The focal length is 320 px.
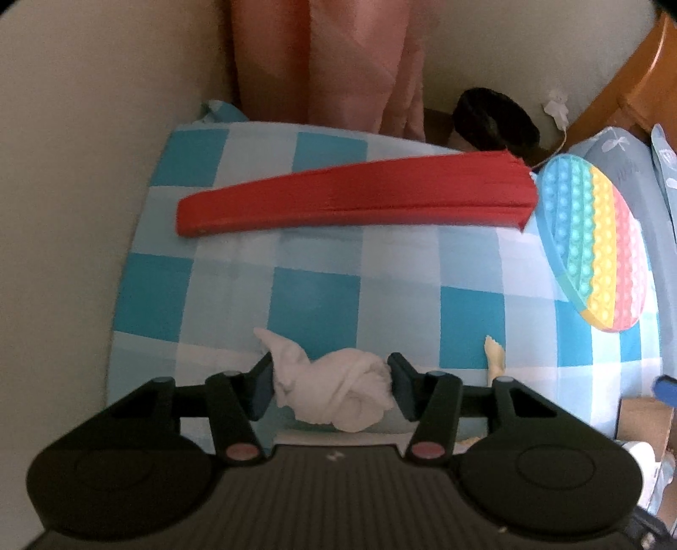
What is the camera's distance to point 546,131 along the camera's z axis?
838mm

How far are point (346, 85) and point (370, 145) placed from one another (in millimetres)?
82

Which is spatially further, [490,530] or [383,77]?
[383,77]

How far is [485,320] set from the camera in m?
0.199

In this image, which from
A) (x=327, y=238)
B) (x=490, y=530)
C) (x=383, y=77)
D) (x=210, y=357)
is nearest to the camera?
(x=490, y=530)

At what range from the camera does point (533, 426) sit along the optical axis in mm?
59

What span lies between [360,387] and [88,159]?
0.185 meters

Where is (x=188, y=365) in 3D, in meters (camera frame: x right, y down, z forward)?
(-0.088, 0.050, 0.171)

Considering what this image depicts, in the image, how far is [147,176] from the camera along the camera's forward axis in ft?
0.638

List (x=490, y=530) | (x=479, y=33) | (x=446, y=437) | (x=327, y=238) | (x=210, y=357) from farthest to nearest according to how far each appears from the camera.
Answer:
(x=479, y=33), (x=327, y=238), (x=210, y=357), (x=446, y=437), (x=490, y=530)

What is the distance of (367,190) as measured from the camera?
200mm

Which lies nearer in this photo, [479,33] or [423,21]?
[423,21]

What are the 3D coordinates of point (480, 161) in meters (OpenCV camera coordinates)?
(0.110, -0.091, 0.209)

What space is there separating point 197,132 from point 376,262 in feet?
0.578

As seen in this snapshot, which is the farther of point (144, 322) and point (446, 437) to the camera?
point (144, 322)

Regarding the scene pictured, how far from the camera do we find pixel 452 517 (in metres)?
0.040

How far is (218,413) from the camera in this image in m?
0.071

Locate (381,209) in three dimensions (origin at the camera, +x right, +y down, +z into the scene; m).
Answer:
(0.030, -0.047, 0.200)

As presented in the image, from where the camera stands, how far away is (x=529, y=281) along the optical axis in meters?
0.212

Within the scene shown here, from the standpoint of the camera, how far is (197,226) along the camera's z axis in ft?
0.614

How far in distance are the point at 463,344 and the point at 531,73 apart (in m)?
0.943

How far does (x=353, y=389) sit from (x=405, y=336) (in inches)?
2.84

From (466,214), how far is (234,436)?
20.3 centimetres
